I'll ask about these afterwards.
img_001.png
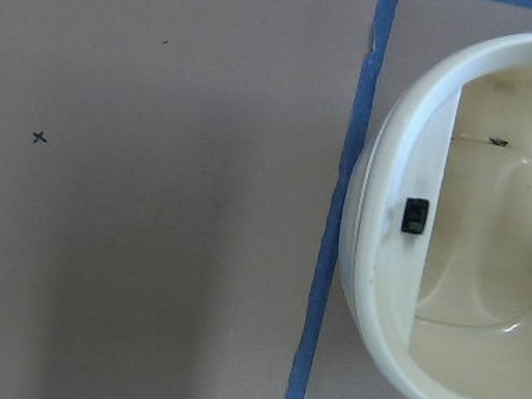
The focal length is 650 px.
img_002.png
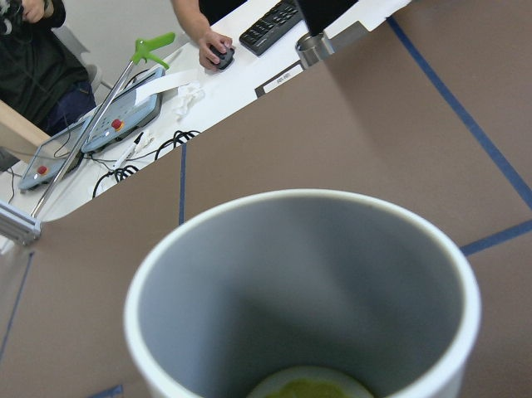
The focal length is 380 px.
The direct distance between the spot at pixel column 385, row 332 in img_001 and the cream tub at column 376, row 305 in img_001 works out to 0.9 cm.
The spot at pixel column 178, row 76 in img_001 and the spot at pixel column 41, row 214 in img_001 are 10.6 cm apart.
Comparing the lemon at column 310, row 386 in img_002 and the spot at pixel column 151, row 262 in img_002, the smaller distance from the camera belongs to the spot at pixel column 151, row 262 in img_002.
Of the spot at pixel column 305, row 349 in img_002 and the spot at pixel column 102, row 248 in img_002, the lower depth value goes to the spot at pixel column 305, row 349 in img_002.
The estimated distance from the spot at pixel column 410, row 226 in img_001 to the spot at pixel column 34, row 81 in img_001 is 23.4 cm.
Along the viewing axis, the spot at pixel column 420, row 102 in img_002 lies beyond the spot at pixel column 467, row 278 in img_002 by 37.2 cm.
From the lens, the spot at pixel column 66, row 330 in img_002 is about 58.6 cm away.
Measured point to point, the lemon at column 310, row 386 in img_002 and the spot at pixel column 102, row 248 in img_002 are 60.2 cm apart.
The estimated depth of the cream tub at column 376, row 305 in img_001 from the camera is 20.6 cm.
